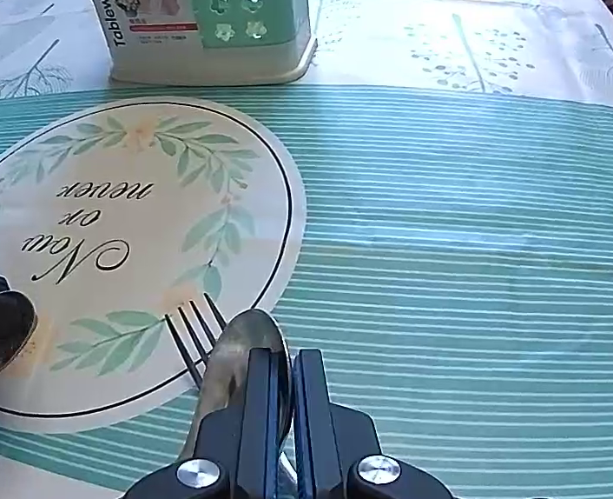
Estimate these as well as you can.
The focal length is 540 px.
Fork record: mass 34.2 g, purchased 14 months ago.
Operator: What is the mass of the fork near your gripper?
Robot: The fork's mass is 34.2 g.
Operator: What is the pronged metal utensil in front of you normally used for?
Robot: A fork is normally used for picking up food and bringing it to the mouth.
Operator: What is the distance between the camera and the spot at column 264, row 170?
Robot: 10.5 inches
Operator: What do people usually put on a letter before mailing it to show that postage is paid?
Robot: A postage stamp
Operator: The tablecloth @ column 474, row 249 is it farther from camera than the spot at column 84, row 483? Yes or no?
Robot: yes
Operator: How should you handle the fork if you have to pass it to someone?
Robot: Hold it securely and offer it handle first, keeping the prongs pointed away from the person.
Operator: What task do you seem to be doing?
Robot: Picking up or sorting cutlery
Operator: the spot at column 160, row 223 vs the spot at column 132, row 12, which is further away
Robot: the spot at column 132, row 12
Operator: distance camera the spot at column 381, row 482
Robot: 3.1 inches
